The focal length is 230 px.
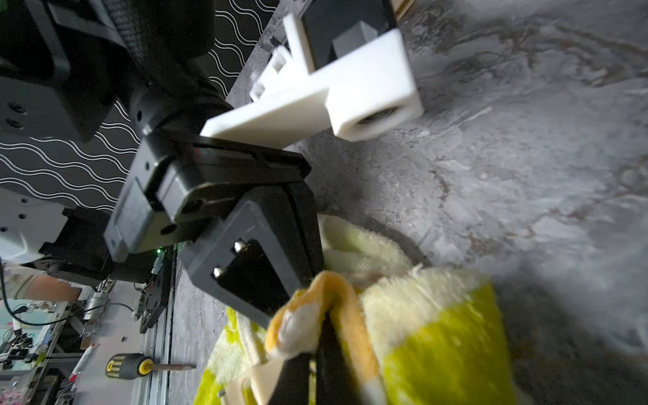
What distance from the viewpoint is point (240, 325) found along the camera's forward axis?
144mm

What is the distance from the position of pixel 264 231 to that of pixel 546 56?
0.141 m

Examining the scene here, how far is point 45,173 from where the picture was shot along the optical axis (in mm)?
481

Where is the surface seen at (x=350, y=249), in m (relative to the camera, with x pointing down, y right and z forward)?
(0.024, 0.014, 0.127)

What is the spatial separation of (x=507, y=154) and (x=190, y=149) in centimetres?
12.9

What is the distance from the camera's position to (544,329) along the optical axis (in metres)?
0.077

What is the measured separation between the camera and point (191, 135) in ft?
0.297

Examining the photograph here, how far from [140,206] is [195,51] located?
87 mm

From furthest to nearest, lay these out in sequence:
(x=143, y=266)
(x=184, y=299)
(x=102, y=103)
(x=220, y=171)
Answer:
(x=143, y=266)
(x=184, y=299)
(x=102, y=103)
(x=220, y=171)

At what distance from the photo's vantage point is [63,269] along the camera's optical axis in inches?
11.06

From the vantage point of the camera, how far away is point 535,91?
100 millimetres

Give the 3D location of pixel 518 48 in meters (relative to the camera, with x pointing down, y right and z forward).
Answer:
(-0.068, 0.092, 0.111)

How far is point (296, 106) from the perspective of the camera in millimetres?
89

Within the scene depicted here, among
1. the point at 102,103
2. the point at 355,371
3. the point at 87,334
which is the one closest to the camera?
the point at 355,371

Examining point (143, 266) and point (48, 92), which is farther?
point (143, 266)

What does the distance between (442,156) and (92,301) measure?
902 mm

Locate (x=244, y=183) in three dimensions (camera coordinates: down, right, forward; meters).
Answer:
(-0.007, -0.034, 0.094)

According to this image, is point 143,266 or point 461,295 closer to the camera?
point 461,295

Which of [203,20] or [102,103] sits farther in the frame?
[102,103]

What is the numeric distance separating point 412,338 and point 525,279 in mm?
51

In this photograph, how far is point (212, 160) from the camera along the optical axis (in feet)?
0.294

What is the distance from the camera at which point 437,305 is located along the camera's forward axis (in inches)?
2.63

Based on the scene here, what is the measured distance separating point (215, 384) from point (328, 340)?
0.419 feet
